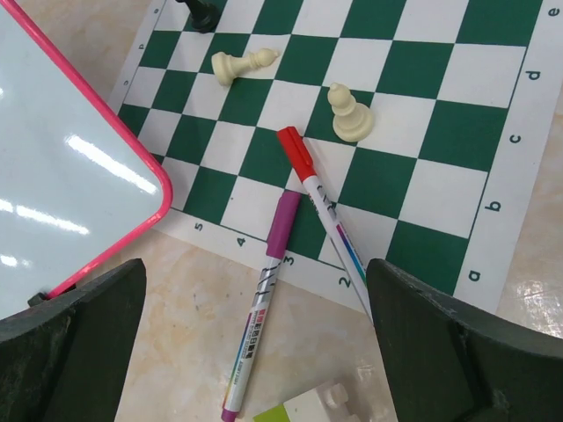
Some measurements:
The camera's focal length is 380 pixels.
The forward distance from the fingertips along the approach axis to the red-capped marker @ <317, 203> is 0.07 m.
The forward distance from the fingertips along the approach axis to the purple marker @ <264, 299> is 0.03 m.
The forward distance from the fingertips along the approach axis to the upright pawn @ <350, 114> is 0.10 m.
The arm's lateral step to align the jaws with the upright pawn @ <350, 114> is 0.05 m right.
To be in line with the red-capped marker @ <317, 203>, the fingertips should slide 0.03 m right.
